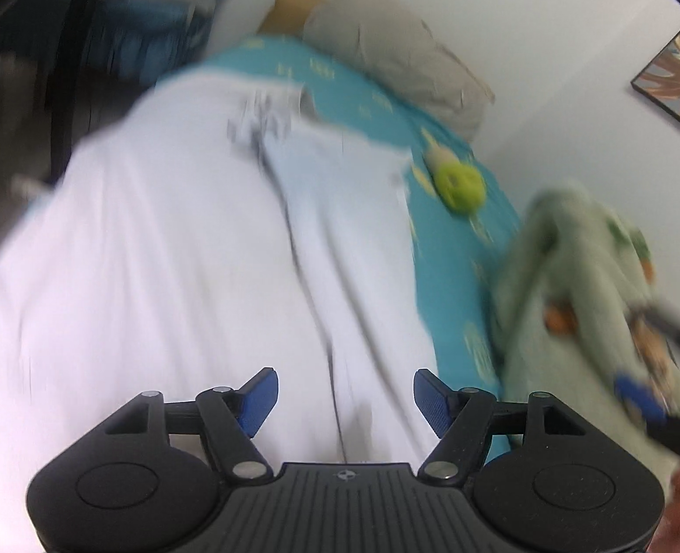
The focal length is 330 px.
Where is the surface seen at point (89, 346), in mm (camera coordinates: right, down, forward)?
(-153, 40, 152)

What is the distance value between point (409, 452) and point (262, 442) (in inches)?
4.25

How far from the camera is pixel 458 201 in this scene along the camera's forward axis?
2.154ft

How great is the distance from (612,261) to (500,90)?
116.3 cm

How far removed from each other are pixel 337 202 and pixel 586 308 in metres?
0.312

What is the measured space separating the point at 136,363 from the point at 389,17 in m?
1.115

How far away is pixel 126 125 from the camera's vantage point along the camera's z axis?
0.885 feet

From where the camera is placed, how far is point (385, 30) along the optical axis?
0.804 m

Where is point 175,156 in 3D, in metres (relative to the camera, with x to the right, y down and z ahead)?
(-0.160, -0.119, 0.274)

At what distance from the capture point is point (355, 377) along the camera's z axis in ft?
0.772

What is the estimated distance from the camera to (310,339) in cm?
23.7

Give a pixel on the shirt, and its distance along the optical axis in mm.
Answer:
[203, 254], 231 mm

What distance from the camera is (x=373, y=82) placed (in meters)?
0.910

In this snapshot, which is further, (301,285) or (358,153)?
(358,153)

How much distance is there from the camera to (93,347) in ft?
0.503

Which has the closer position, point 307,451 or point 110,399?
point 110,399

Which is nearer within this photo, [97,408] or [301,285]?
[97,408]

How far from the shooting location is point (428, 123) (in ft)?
3.107
